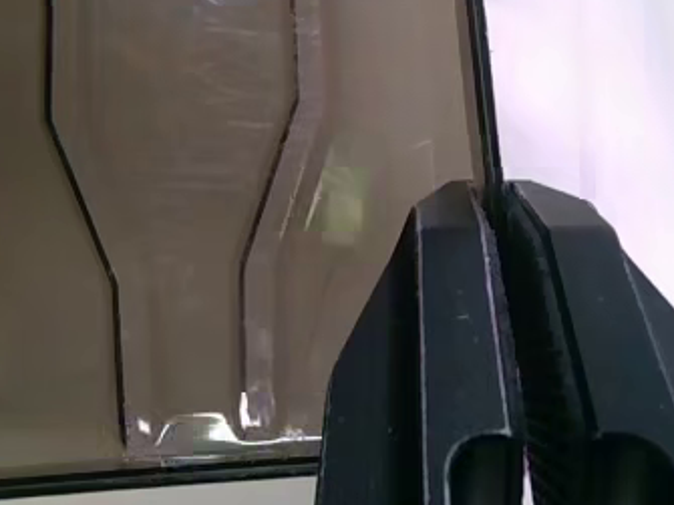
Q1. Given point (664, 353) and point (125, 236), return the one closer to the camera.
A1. Point (664, 353) is in front.

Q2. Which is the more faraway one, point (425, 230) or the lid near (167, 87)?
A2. The lid near (167, 87).

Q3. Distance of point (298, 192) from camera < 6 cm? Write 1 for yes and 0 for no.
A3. 0

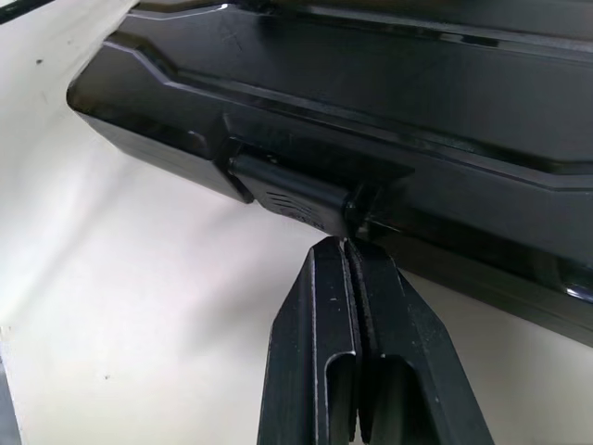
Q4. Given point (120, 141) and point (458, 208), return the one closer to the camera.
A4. Point (458, 208) is in front.

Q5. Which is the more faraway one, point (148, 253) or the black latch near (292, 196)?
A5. Point (148, 253).

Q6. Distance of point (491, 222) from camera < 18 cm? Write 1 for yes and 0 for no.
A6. 1

